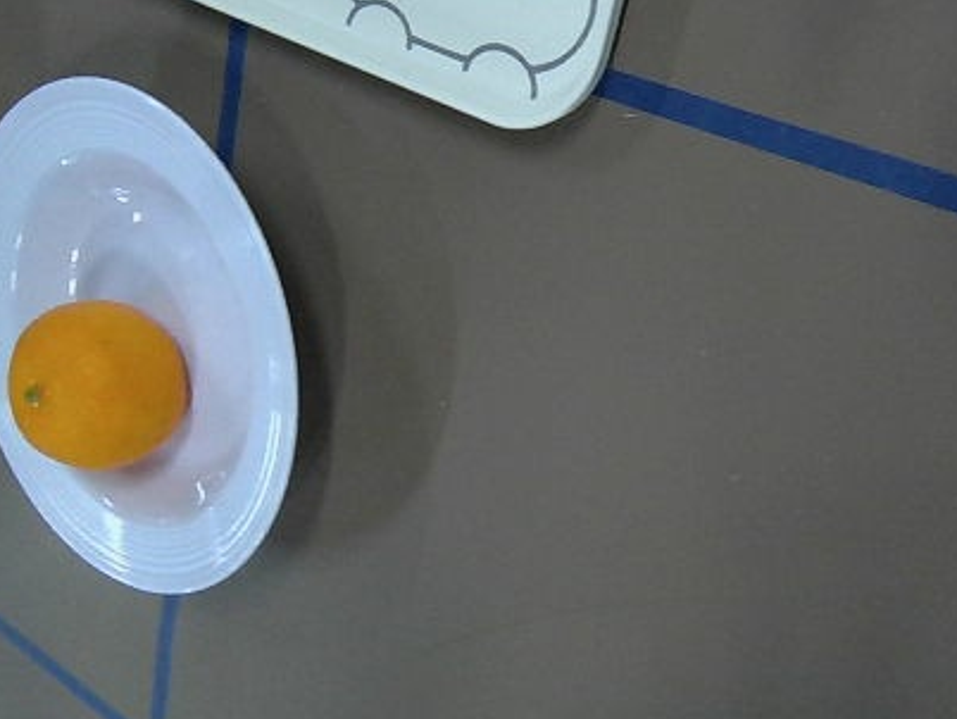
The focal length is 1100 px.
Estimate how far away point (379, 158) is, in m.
0.41
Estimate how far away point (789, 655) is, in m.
0.36
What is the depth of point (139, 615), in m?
0.55
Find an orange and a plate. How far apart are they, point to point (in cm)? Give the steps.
Orange: at (96, 370), depth ≈ 44.9 cm
Plate: at (96, 201), depth ≈ 48.2 cm
Offset in the image plane ≈ 7.5 cm
Depth offset = 48.2 − 44.9 = 3.3 cm
Distance = √(offset in the image plane² + depth offset²) = √(7.5² + 3.3²) = 8.2 cm
